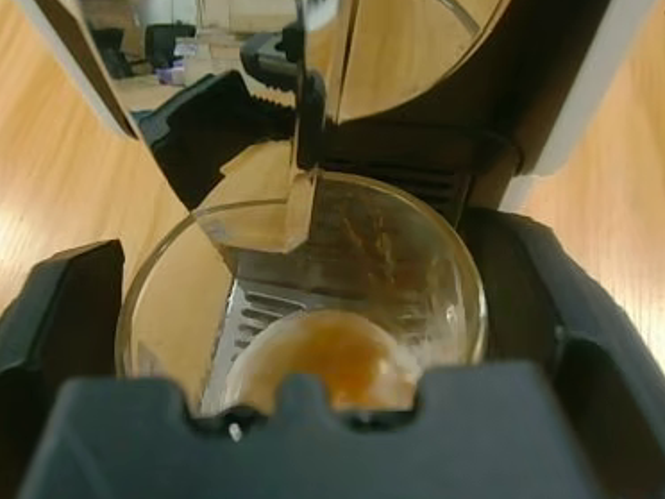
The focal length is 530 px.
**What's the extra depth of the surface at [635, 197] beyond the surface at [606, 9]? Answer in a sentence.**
Along the optical axis, the surface at [635, 197] lies beyond the surface at [606, 9] by 16.0 cm.

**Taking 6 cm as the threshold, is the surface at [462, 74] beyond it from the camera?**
Yes.

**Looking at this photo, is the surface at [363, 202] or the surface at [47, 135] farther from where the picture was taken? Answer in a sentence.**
Of the pair the surface at [363, 202] and the surface at [47, 135], the one farther out is the surface at [47, 135].

